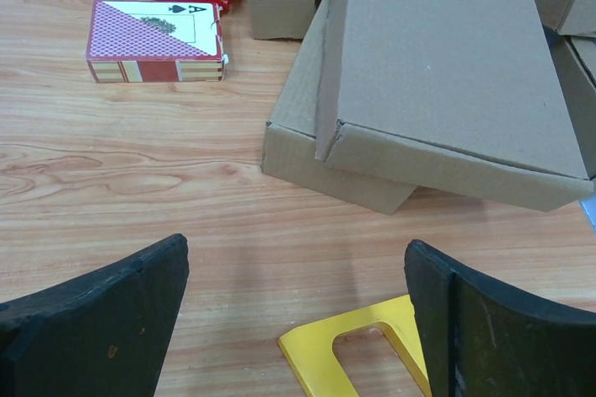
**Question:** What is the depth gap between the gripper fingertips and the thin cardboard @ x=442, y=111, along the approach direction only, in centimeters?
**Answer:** Along the gripper's pointing direction, the thin cardboard @ x=442, y=111 lies ahead of the fingertips by 6.7 centimeters.

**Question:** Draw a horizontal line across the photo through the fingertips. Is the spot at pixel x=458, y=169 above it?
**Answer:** Yes.

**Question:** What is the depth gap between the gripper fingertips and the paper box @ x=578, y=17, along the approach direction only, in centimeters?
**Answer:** Along the gripper's pointing direction, the paper box @ x=578, y=17 lies ahead of the fingertips by 23.0 centimeters.

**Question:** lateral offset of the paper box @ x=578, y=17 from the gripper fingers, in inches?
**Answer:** The left-right offset of the paper box @ x=578, y=17 with respect to the end effector is 9.1 inches to the right.

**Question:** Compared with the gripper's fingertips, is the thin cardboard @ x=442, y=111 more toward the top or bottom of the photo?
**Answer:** The thin cardboard @ x=442, y=111 is closer to the top edge than the gripper's fingertips.

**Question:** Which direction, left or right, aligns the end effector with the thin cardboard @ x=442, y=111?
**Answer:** In the photo, the thin cardboard @ x=442, y=111 is found to the right of the gripper.

